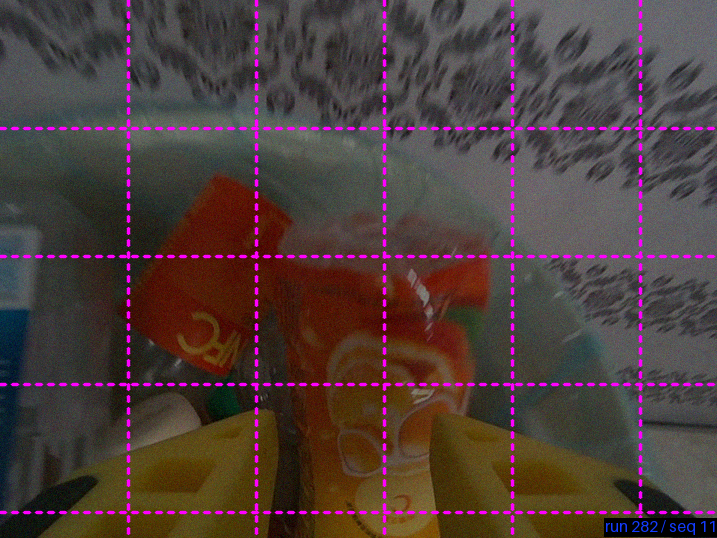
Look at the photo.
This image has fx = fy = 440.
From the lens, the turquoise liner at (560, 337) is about 182 mm away.
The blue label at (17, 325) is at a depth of 124 mm.
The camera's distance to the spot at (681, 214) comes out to 274 mm.
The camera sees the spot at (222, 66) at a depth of 190 mm.
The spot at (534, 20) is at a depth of 181 mm.
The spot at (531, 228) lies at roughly 280 mm from the camera.
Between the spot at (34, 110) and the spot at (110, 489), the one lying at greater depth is the spot at (34, 110).
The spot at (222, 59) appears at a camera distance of 188 mm.
